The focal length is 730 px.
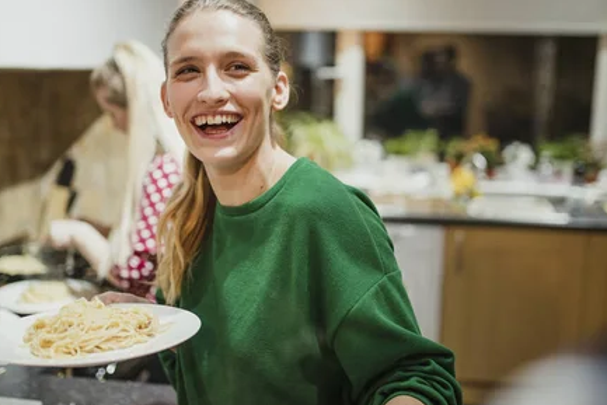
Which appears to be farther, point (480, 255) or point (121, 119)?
point (480, 255)

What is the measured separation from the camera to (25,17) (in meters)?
1.18

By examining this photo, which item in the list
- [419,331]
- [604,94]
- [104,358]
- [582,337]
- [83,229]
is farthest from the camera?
[604,94]

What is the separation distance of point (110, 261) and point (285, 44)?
1.22 ft

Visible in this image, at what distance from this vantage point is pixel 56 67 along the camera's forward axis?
1.35 meters

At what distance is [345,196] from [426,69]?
257cm

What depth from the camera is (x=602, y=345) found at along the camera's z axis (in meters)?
0.74

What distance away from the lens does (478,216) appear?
2.56 metres

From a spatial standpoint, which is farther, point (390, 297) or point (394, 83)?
point (394, 83)

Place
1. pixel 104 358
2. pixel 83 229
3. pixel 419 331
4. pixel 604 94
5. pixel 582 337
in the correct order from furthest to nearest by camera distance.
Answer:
pixel 604 94 → pixel 582 337 → pixel 83 229 → pixel 419 331 → pixel 104 358

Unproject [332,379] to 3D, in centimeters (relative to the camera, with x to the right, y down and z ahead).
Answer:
(3, 18, 74)

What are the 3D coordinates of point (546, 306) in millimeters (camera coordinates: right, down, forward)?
(851, 364, 2589)

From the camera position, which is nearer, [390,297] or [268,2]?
[390,297]

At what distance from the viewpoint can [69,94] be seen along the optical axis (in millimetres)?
1731

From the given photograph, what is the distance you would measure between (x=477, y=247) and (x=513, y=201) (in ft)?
1.35

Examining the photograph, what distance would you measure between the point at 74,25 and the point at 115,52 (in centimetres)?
21

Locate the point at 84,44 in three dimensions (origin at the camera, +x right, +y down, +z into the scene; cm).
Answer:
(-38, -28, 128)

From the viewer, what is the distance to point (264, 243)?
2.32ft

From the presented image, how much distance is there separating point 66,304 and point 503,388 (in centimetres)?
224

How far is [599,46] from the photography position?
10.0 ft

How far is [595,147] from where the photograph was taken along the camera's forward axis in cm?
309

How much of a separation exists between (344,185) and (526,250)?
6.48 feet

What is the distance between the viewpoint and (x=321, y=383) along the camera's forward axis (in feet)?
2.41
